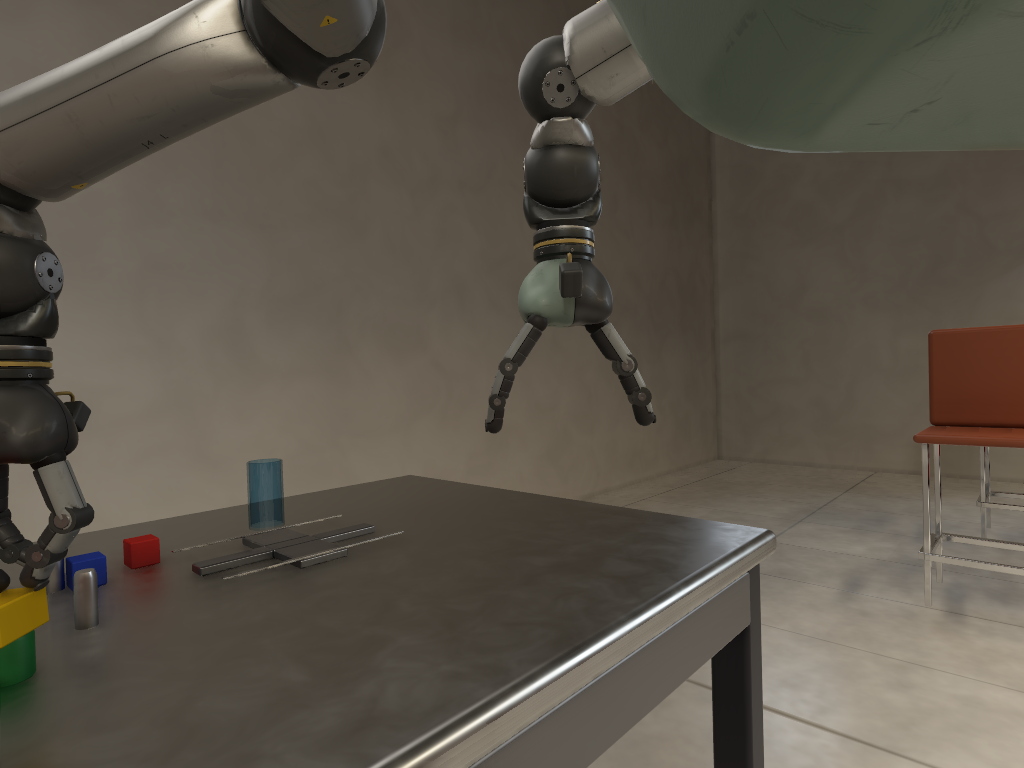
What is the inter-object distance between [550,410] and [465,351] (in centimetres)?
99.0

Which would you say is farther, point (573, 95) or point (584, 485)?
point (584, 485)

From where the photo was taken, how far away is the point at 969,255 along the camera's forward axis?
5.195 meters

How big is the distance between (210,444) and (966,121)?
2999 millimetres

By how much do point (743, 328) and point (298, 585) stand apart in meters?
6.592

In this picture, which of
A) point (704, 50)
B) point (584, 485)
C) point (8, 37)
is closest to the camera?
point (704, 50)

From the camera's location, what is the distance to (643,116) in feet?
18.516

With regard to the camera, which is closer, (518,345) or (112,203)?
(518,345)

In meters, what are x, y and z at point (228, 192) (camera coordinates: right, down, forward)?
(-1.346, -0.909, 2.765)

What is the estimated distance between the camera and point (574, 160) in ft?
1.742

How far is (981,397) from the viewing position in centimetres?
252.8

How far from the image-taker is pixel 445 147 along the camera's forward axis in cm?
377.1

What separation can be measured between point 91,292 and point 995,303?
257.07 inches

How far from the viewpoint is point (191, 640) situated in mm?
551

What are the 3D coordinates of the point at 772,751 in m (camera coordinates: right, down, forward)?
(0.710, 1.001, 1.587)

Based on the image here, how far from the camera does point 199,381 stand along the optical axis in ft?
8.729

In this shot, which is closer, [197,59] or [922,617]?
[197,59]

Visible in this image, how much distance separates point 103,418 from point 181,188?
106.1 centimetres

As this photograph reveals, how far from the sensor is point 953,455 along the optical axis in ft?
17.433

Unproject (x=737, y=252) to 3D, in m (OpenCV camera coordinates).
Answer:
(2.550, -1.487, 6.588)

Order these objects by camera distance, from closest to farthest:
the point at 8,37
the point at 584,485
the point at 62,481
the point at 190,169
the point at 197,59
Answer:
the point at 197,59, the point at 62,481, the point at 8,37, the point at 190,169, the point at 584,485

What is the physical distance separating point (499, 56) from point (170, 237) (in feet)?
8.902

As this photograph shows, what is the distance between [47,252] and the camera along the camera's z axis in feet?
1.505
